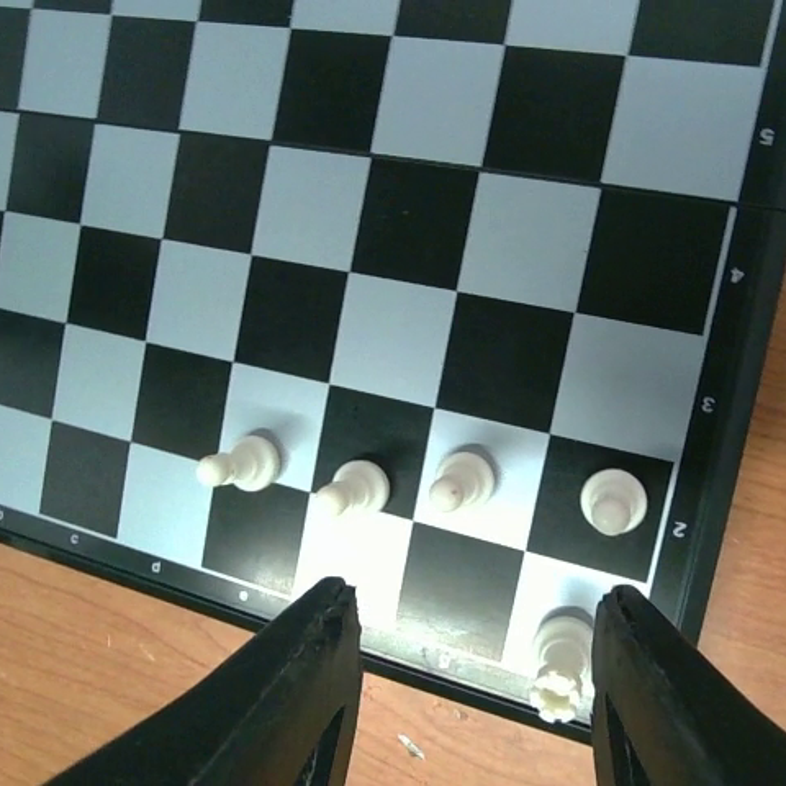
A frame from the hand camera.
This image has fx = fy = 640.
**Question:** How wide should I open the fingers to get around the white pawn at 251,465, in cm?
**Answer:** 1.3 cm

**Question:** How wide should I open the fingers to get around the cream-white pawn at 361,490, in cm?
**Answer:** 1.5 cm

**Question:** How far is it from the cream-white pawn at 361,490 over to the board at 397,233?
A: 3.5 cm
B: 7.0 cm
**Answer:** B: 7.0 cm

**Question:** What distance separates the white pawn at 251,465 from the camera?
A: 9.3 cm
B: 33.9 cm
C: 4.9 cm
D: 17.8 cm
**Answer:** D: 17.8 cm

